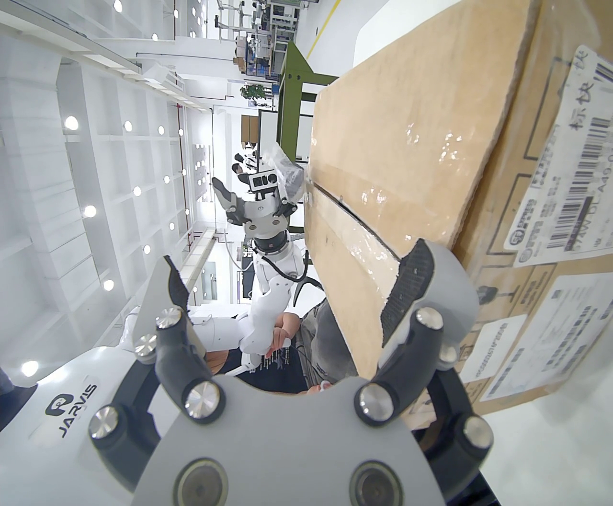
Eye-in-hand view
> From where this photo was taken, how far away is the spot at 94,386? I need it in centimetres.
roughly 29.9 cm
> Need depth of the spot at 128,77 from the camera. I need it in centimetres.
roughly 442.1 cm
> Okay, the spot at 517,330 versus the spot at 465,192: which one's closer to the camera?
the spot at 465,192
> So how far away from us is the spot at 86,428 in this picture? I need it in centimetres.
roughly 25.3 cm
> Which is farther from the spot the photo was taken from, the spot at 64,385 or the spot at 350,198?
the spot at 64,385
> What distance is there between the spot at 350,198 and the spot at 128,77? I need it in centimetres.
roughly 643.5 cm
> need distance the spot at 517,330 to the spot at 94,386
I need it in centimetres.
roughly 47.3 cm
